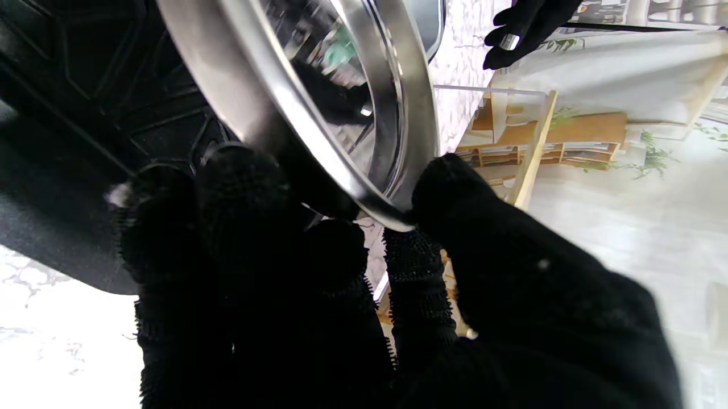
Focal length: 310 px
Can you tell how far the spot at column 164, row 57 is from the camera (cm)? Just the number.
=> 17.4
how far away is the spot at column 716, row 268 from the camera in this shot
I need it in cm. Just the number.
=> 59.4
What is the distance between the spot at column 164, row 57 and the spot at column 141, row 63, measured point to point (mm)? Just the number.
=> 13
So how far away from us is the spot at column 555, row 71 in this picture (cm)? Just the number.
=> 115.4
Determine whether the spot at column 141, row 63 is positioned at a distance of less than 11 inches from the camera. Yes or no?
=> yes
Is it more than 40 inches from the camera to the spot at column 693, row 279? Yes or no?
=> no
